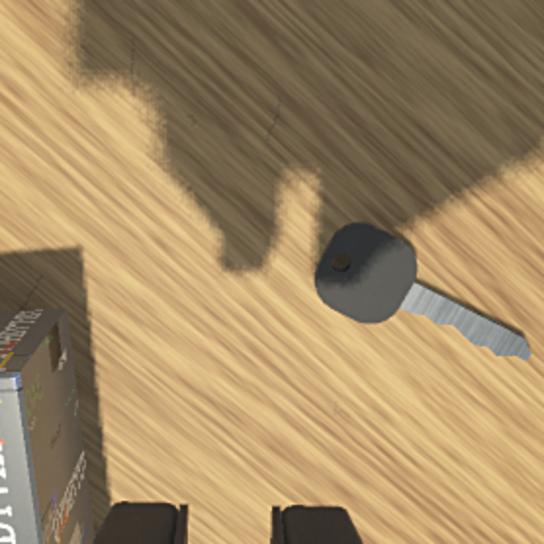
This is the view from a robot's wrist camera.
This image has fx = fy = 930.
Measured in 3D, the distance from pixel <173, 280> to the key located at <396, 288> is five centimetres.
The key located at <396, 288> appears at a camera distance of nineteen centimetres.
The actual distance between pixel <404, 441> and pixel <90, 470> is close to seven centimetres.
